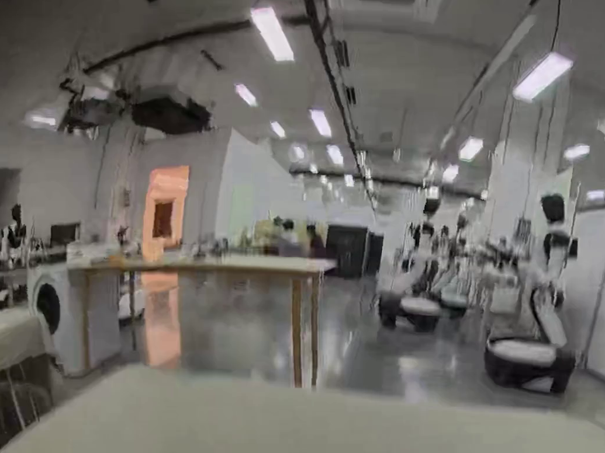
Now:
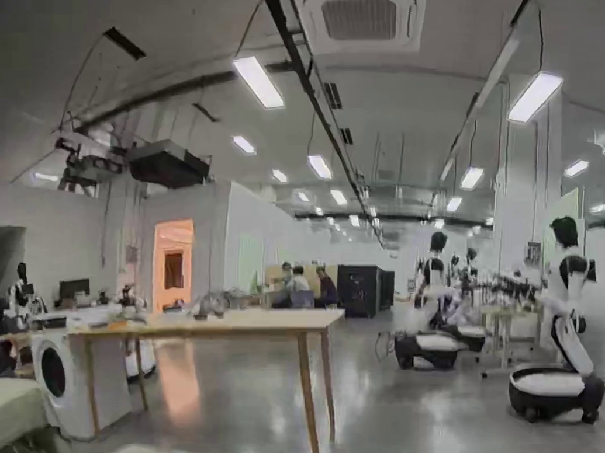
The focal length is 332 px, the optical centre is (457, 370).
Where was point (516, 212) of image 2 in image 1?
[511, 187]
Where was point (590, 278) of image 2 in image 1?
[572, 255]
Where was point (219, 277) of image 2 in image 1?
[210, 227]
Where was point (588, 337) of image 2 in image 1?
[565, 313]
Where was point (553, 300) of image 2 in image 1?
[534, 270]
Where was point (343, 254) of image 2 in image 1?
[334, 214]
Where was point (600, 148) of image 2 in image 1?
[603, 135]
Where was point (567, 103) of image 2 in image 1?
[574, 87]
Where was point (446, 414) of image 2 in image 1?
[424, 373]
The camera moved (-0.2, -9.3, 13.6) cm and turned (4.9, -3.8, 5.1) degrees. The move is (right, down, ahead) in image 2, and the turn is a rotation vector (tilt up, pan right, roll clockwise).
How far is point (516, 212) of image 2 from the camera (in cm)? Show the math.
In image 1: (511, 187)
Lens distortion: too large to triangulate
Depth: about 533.0 cm
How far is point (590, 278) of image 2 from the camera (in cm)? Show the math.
In image 1: (572, 255)
Lens distortion: too large to triangulate
Depth: about 223.1 cm
